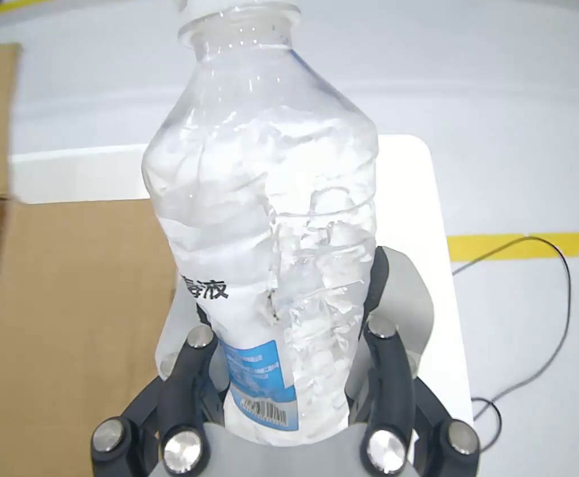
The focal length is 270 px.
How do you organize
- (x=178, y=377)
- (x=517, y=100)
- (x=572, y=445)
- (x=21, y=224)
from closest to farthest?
1. (x=178, y=377)
2. (x=21, y=224)
3. (x=572, y=445)
4. (x=517, y=100)

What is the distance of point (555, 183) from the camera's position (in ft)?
3.255

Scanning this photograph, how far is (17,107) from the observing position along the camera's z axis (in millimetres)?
1227

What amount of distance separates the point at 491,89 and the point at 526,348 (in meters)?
1.094

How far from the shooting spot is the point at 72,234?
7.09 inches

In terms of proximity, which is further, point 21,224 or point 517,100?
point 517,100

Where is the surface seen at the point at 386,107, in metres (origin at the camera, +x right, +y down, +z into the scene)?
(0.403, -0.531, 1.142)

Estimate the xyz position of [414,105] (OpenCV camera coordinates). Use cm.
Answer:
(52.1, -54.3, 113.9)

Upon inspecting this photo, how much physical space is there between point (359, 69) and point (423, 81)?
11.32 inches

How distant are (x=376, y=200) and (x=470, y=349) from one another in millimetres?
736

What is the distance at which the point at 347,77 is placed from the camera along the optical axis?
3.985ft

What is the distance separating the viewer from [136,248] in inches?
6.96

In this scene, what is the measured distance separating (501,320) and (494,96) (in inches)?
38.52

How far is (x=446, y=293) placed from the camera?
31.3 cm

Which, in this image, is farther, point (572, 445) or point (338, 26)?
point (338, 26)

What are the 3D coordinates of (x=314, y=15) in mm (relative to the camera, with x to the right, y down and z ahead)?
(120, -1085, 1362)

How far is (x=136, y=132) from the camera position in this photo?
45.05 inches

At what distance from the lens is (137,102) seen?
3.978ft

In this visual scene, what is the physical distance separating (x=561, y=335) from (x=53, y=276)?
1.233m

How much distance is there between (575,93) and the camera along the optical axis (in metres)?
1.200

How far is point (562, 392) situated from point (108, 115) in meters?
1.940

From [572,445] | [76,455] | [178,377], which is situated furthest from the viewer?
[572,445]

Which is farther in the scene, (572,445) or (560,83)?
(560,83)
